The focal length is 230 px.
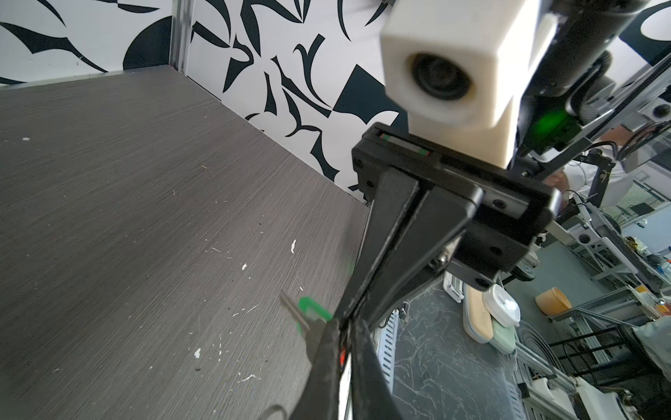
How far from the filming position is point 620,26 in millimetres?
107

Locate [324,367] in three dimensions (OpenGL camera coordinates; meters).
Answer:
(-0.006, -0.045, -0.068)

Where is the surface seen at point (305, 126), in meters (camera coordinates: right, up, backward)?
(-0.121, 0.220, -0.745)

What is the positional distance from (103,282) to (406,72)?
0.444 m

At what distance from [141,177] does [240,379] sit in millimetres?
373

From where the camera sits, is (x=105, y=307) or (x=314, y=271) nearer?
(x=105, y=307)

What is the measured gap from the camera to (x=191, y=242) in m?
0.407

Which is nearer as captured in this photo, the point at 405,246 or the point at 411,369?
the point at 405,246

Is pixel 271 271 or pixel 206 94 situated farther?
pixel 206 94

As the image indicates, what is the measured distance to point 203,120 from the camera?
61.5cm

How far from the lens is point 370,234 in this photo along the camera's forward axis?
11.3 centimetres

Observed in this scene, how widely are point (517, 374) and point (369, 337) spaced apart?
79.1cm

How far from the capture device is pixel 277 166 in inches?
25.73

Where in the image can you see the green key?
[311, 313]

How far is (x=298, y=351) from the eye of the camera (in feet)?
1.277

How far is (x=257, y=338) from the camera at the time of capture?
369 mm

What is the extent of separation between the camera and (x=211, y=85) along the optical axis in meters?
0.752

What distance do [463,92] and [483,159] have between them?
0.062 meters
